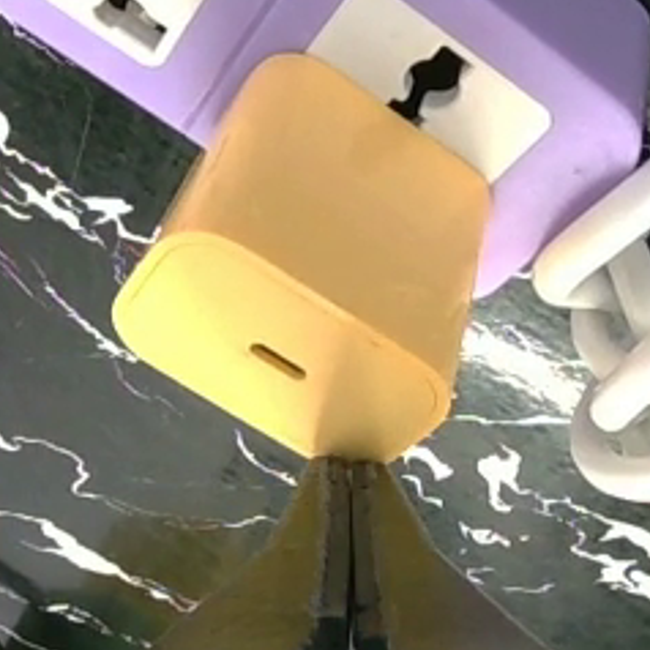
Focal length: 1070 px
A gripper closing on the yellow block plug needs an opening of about 3.9 centimeters.
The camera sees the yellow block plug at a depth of 12.6 centimeters.
